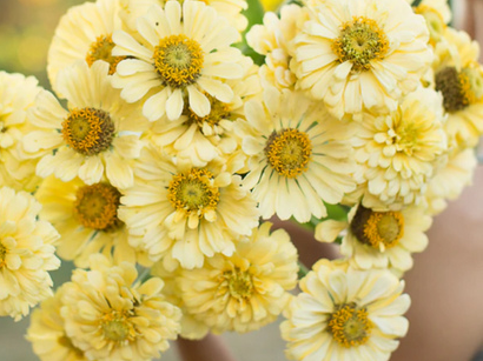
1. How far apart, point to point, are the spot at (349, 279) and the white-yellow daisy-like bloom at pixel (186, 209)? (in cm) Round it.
10
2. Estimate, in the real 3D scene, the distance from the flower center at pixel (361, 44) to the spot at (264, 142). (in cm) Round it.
7
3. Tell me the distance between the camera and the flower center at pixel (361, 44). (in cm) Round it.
50
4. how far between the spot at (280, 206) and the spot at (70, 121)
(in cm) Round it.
12
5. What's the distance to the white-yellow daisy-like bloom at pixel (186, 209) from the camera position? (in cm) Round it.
52
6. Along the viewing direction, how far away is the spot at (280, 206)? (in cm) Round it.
53
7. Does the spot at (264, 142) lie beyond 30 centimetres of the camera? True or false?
true
